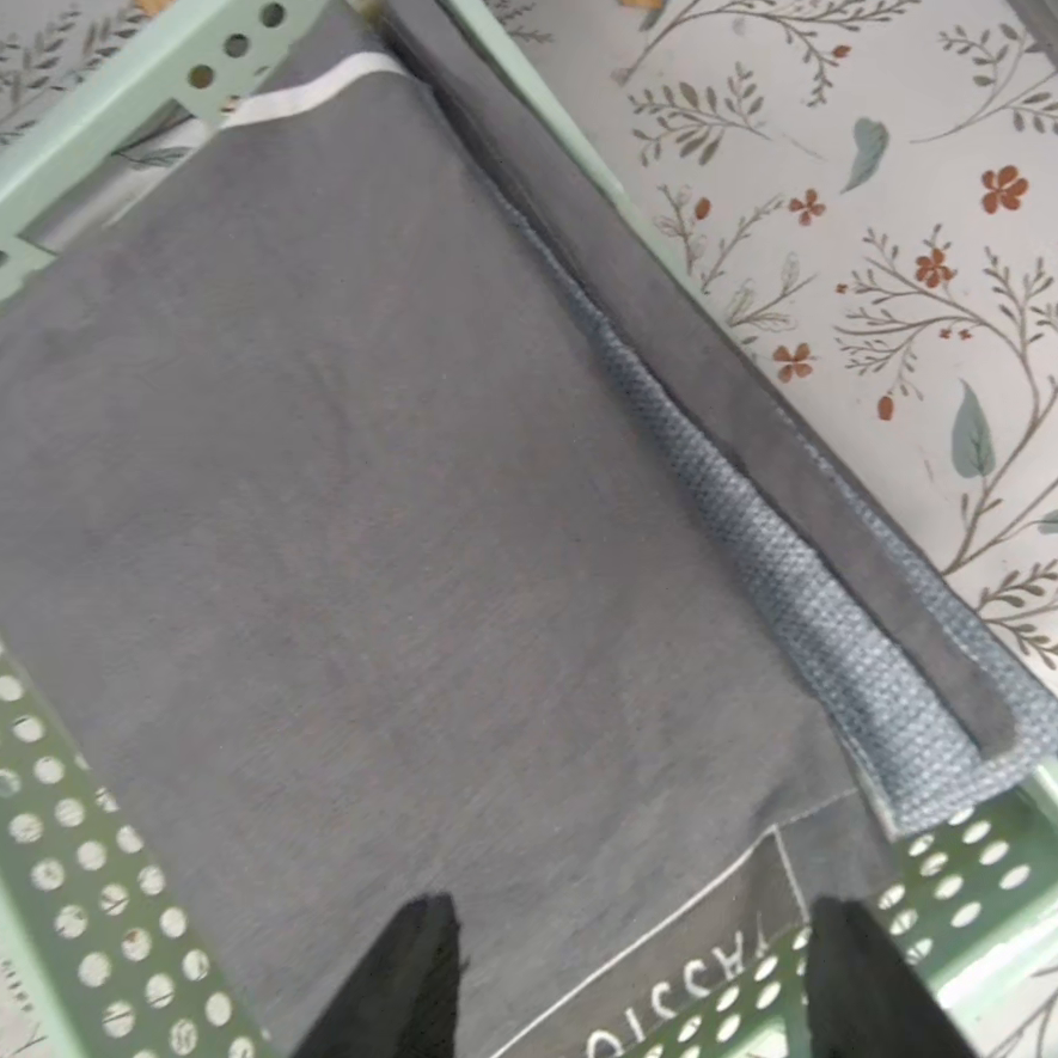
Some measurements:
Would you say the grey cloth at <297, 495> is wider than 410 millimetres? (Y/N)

N

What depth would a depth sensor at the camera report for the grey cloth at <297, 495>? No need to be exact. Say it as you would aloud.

Two hundred thirty-seven millimetres

